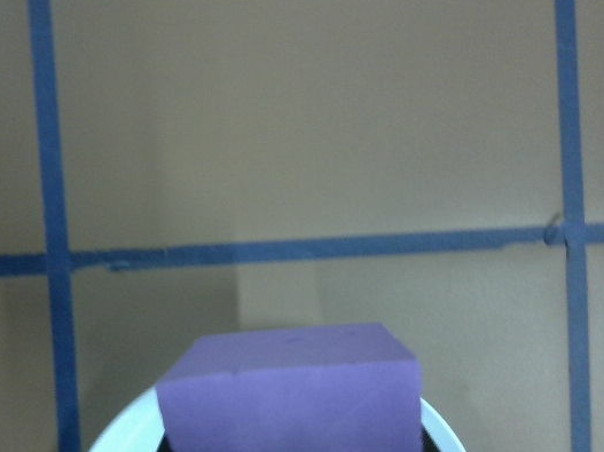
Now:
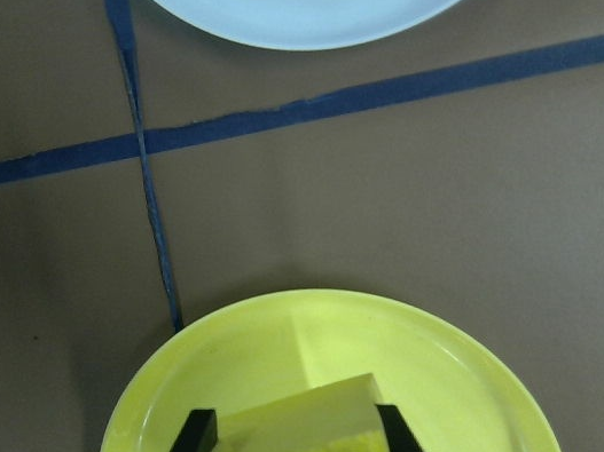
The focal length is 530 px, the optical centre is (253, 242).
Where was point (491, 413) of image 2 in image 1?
out of view
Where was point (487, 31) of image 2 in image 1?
out of view
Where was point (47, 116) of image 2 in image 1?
out of view
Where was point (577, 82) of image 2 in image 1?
out of view
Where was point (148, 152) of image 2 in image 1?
out of view
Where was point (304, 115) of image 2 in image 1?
out of view
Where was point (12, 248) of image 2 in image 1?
out of view
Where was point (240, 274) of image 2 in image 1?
out of view
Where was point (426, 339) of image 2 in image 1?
out of view
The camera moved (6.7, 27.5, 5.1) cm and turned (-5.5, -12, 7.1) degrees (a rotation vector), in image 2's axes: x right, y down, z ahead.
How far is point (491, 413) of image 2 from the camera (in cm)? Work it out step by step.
Match in image 1: out of view, so can't triangulate
Depth ~ 21.3 cm
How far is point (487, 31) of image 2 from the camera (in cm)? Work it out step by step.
Match in image 1: out of view, so can't triangulate
Depth ~ 20.1 cm
